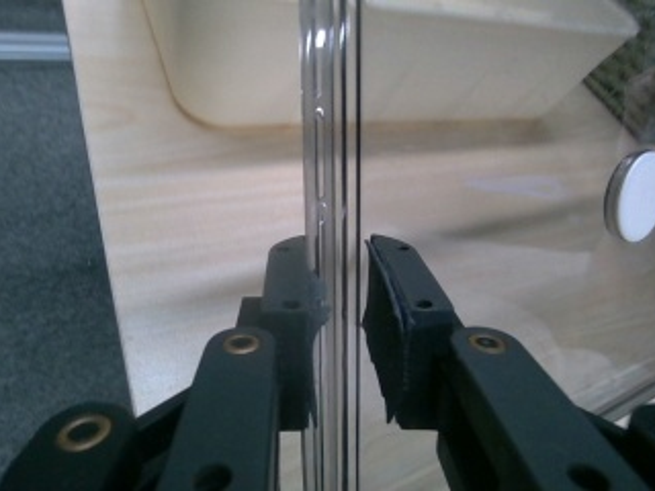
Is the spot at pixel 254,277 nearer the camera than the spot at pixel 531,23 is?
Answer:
Yes.
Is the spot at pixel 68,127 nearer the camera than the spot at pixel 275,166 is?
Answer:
No.
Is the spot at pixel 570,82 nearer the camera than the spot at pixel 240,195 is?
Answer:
No.
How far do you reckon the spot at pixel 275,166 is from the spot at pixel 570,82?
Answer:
Approximately 224 mm.
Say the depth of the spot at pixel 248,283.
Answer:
Approximately 182 mm.
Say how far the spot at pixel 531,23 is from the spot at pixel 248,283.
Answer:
Approximately 198 mm.
